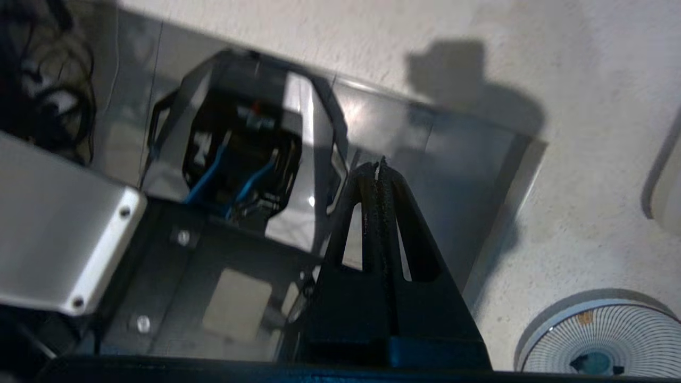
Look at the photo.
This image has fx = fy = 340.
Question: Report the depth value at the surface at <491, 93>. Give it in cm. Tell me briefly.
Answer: Close to 32 cm.

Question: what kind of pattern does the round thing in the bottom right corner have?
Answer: fine lines radiating out from the middle

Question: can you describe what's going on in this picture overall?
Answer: a black, tapered gripper points up from the bottom of the view over a pale surface. on the left there's some metal and dark hardware with blue wires and a tangle of dark cables, and a round, ribbed item sits at the lower right. nothing seems to be held in the gripper's tip.

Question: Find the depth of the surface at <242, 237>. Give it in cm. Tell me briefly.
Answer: Approximately 35 cm.

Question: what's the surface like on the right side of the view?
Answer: a pale, off-white surface with shadows on it

